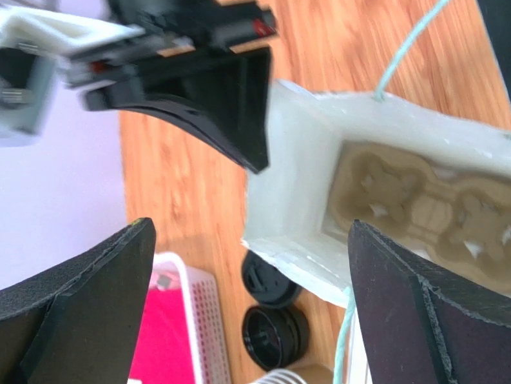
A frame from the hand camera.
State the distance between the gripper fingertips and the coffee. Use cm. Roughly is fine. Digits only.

38

